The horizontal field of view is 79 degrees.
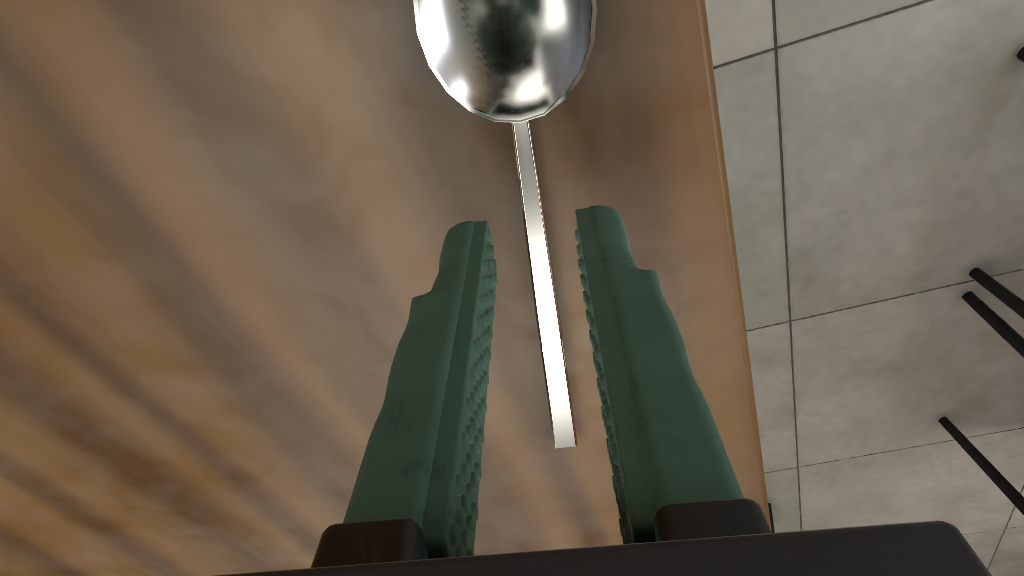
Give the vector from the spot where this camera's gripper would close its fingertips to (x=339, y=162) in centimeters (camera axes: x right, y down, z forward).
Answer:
(-5.5, -2.3, 1.0)

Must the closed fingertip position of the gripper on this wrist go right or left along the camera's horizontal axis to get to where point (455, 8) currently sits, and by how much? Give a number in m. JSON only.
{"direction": "left", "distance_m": 0.019}

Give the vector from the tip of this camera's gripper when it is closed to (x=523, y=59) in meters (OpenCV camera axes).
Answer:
(-0.003, -0.045, -0.012)

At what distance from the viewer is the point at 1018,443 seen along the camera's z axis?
161.3 cm

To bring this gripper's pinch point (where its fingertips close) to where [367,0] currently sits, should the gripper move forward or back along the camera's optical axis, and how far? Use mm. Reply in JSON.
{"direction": "back", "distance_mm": 20}

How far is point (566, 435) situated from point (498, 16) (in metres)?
0.172

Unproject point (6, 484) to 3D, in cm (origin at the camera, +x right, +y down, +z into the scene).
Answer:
(-23.8, 9.3, 29.6)

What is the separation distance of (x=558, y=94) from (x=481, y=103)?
2.0 centimetres

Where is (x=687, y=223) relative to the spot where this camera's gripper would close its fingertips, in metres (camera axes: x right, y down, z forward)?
(0.048, -0.008, 0.027)

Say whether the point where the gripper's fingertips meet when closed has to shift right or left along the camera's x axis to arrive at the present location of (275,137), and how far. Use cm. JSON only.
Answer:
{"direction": "left", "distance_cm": 7.1}

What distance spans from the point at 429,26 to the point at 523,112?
0.031 m

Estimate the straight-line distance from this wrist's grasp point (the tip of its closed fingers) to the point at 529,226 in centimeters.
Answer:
2.1

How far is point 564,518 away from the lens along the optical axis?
0.325 m

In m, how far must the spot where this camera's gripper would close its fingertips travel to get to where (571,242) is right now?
0.034

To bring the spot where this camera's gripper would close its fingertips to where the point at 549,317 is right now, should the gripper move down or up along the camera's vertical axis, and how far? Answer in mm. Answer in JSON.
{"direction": "down", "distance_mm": 22}

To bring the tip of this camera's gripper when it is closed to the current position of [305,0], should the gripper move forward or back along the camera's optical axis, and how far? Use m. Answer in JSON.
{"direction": "back", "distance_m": 0.020}

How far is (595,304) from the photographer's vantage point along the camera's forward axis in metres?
0.120

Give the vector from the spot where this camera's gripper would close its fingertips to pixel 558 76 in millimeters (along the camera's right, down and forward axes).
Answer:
(5, -41, -11)

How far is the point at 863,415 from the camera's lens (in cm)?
152.0

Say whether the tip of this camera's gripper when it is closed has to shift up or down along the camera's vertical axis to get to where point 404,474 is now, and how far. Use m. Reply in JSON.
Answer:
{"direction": "down", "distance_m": 0.038}
